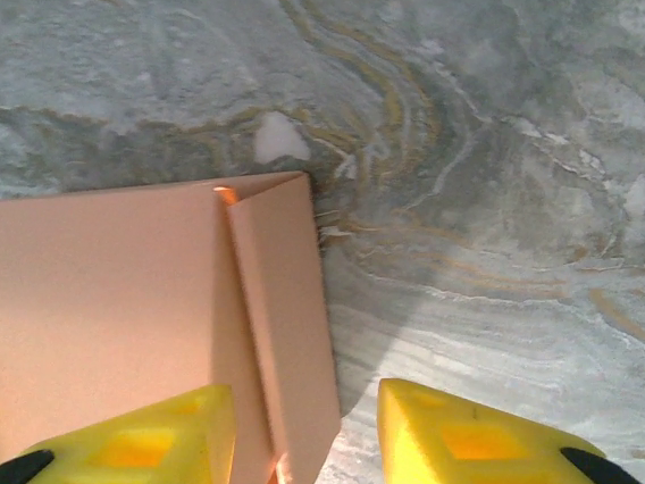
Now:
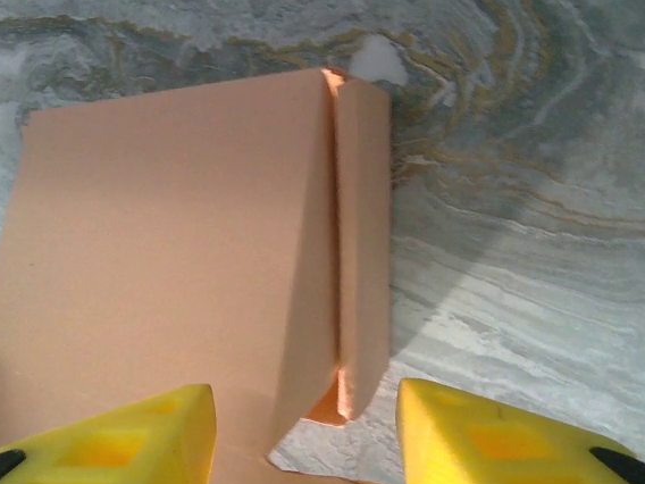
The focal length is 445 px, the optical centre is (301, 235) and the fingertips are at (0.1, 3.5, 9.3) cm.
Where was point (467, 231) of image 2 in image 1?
[390, 297]
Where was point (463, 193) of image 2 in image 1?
[381, 262]
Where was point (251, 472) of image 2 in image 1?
out of view
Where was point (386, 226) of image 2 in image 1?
[319, 296]
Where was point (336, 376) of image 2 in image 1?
[274, 469]
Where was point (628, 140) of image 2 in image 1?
[523, 204]
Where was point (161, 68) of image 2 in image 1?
[88, 153]
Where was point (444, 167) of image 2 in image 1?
[358, 237]
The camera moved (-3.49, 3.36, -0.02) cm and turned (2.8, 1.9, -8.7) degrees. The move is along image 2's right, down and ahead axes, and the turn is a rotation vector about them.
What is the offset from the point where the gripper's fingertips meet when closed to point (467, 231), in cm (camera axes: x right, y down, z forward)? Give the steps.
In image 1: (390, 297)
Lens distortion: small
With the camera's turn undone = (390, 297) rotated by (-2.8, -1.9, 8.7) degrees = (363, 331)
Disparity in x = 363 − 467 = -104 px
Pixels from centre = 363 − 301 = 62 px
Depth = (focal length × move right − pixels from centre × move ahead) / disparity = (445 × (-3.49) − 62 × (-0.02)) / (-104) = (-1553.05 − (-1.24)) / (-104) = -1551.81 / (-104) = 14.9 cm
Right of the camera = (x − centre x) × depth / focal length = (467 − 301) × 14.9 / 445 = 5.6 cm
Down from the camera = (y − centre y) × depth / focal length = (231 − 235) × 14.9 / 445 = -0.1 cm
From the fingertips = (right, down, depth) − fingertips = (5.6, -0.1, 14.9) − (0.1, 3.5, 9.3) = (5.5, -3.6, 5.6) cm
If I closed now, would that point be between the fingertips? no
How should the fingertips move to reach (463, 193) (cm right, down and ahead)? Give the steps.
In image 1: (381, 262)
Lens distortion: small
With the camera's turn undone = (381, 262) rotated by (-2.8, -1.9, 8.7) degrees = (360, 294)
Disparity in x = 360 − 463 = -103 px
Pixels from centre = 360 − 301 = 59 px
Depth = (focal length × move right − pixels from centre × move ahead) / disparity = (445 × (-3.49) − 59 × (-0.02)) / (-103) = (-1553.05 − (-1.18)) / (-103) = -1551.87 / (-103) = 15.1 cm
Right of the camera = (x − centre x) × depth / focal length = (463 − 301) × 15.1 / 445 = 5.5 cm
Down from the camera = (y − centre y) × depth / focal length = (193 − 235) × 15.1 / 445 = -1.4 cm
From the fingertips = (right, down, depth) − fingertips = (5.5, -1.4, 15.1) − (0.1, 3.5, 9.3) = (5.4, -4.9, 5.8) cm
If I closed now, would that point be between the fingertips? no
